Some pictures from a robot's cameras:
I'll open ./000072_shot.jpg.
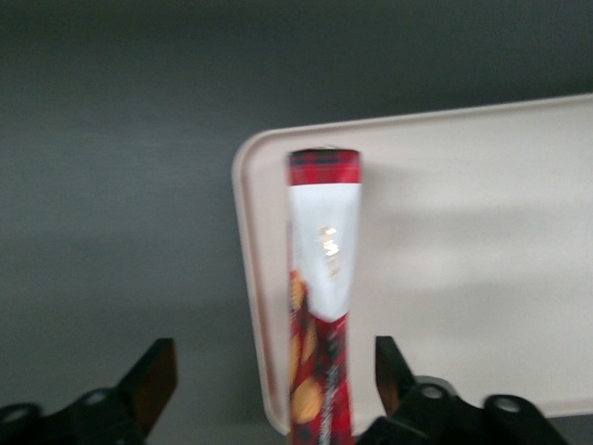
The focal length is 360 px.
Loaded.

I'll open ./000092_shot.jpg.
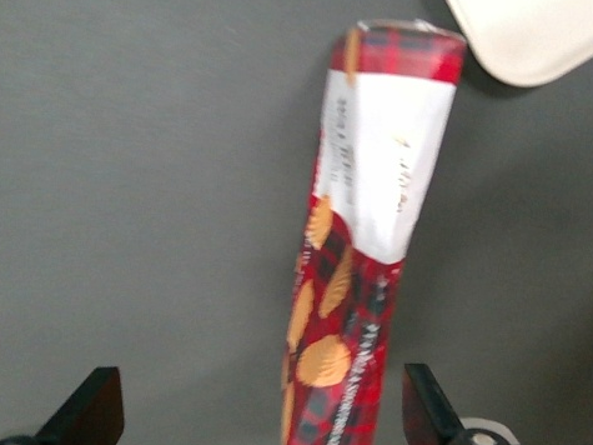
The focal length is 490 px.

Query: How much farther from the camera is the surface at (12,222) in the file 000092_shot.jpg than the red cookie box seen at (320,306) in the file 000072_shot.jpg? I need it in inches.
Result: 4.4
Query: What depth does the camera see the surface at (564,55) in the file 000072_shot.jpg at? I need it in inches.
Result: 11.5
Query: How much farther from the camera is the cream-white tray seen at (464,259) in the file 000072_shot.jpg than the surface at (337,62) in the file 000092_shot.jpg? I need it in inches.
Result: 2.3
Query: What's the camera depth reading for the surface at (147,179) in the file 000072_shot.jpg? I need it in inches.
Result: 12.0
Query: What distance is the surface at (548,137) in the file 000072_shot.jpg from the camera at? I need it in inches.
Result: 11.7
